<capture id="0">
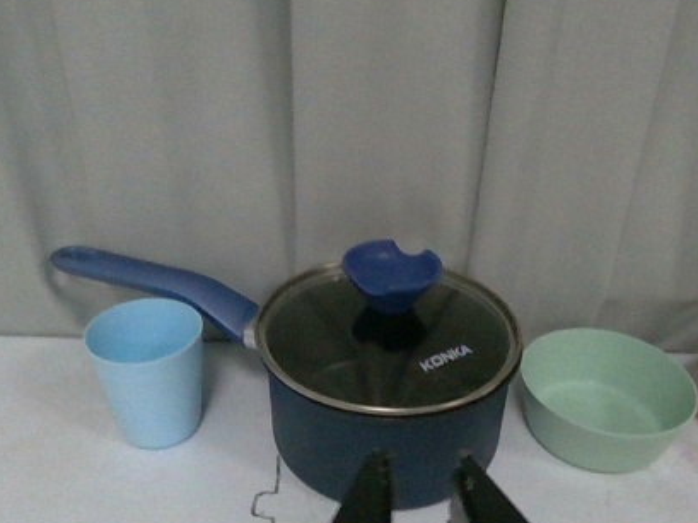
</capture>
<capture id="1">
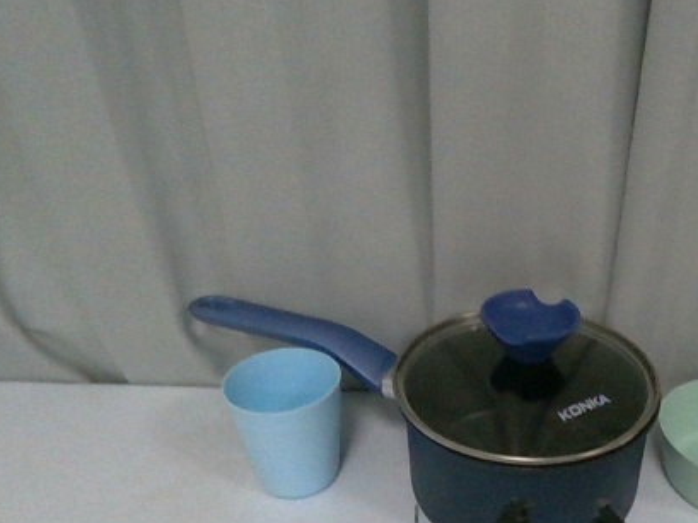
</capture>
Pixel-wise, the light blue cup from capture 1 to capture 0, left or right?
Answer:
left
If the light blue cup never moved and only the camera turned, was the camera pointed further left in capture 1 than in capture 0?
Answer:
yes
